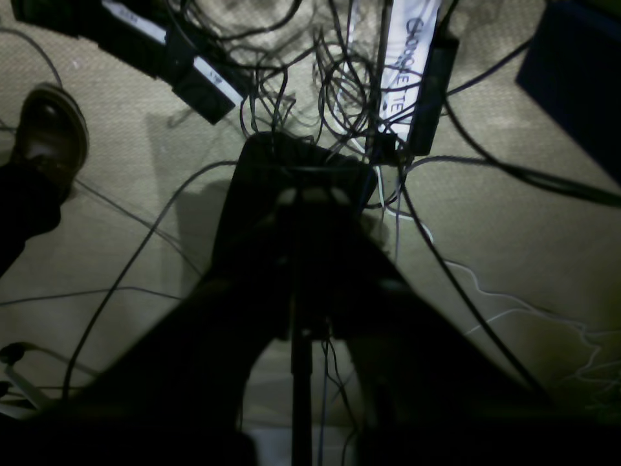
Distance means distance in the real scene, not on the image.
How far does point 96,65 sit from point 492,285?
100.9 cm

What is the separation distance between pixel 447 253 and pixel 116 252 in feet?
2.689

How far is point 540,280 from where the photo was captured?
926mm

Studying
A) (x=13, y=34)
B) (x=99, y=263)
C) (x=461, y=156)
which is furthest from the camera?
(x=99, y=263)

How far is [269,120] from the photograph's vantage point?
636mm

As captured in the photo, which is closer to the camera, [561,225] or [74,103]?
[74,103]

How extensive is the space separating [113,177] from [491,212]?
0.824 meters

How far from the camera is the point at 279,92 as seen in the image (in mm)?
604

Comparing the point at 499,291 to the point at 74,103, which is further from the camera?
the point at 499,291

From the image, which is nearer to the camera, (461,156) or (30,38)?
(30,38)

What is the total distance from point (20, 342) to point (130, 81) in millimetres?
1061

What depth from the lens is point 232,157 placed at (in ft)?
2.286

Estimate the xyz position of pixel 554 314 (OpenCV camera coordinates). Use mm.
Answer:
(714, 240, 1018)

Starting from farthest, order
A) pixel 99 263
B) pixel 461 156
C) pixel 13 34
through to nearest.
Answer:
pixel 99 263, pixel 461 156, pixel 13 34

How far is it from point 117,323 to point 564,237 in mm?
1247

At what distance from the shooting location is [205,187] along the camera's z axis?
0.738 metres

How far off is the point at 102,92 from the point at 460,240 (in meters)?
0.801

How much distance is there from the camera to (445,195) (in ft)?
2.504

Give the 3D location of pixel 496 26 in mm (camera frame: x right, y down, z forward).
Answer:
(292, -323, 549)

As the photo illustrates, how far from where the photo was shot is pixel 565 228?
0.818 meters

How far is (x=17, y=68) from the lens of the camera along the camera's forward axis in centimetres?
57.9

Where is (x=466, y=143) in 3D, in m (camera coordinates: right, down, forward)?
(0.302, -0.174, 0.681)

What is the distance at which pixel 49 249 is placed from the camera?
86.6cm
